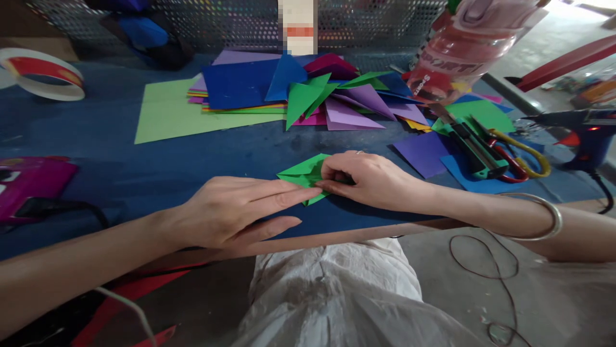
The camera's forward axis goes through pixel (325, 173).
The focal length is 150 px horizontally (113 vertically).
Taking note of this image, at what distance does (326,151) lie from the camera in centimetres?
23.7

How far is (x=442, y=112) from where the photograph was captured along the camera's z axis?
0.857ft

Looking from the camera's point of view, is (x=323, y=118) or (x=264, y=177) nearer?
(x=264, y=177)

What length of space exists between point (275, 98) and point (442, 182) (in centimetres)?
32.8

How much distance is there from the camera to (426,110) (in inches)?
11.45

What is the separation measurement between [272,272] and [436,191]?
0.444 meters

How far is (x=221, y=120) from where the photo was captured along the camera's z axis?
0.845ft

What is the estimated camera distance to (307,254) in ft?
1.199

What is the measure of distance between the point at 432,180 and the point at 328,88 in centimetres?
25.5

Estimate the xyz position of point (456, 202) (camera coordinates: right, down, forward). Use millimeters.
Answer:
(123, 36, 142)

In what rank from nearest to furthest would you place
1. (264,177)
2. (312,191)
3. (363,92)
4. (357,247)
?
(312,191) < (264,177) < (363,92) < (357,247)

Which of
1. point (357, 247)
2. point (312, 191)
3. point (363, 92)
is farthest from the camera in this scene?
point (357, 247)

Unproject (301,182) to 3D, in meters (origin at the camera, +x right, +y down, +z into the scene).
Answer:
(-0.032, 0.017, 0.209)

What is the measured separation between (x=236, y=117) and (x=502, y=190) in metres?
0.433

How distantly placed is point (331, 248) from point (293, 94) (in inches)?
17.78

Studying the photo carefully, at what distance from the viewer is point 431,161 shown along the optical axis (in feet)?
0.765

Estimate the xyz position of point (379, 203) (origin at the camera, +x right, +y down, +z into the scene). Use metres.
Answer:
(0.056, 0.041, 0.155)

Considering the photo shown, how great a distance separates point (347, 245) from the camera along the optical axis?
0.395 metres

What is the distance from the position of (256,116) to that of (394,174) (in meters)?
0.261

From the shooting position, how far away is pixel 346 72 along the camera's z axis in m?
0.283

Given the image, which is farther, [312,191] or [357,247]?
[357,247]

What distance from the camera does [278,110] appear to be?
10.84 inches
